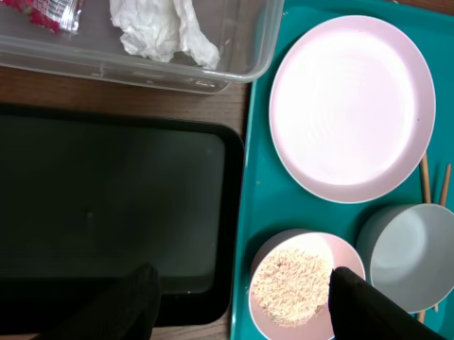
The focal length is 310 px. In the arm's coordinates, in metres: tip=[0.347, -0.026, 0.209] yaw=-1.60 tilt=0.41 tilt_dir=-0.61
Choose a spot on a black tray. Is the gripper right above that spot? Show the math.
Black tray: at (73, 187)
Going straight down, the gripper lands at: (195, 180)
Gap right in the picture ≈ -0.111 m
Gap up in the picture ≈ -0.004 m
Picture right, in the arm's axes = (cos(yaw), sin(yaw)) = (cos(-1.60), sin(-1.60)) = (-0.029, -1.000)
Picture up, in the arm's axes = (-sin(yaw), cos(yaw)) = (1.000, -0.029)
Move = gap right · picture right + gap up · picture up = -0.111 · (-0.029, -1.000) + (-0.004) · (1.000, -0.029) = (-0.001, 0.111) m
Target = tip + move = (0.347, -0.026) + (-0.001, 0.111) = (0.346, 0.085) m
Distance to move = √((-0.001)² + 0.111²) = 0.111 m
Lined up (within 0.02 m)? 0.111 ≥ 0.02, so no
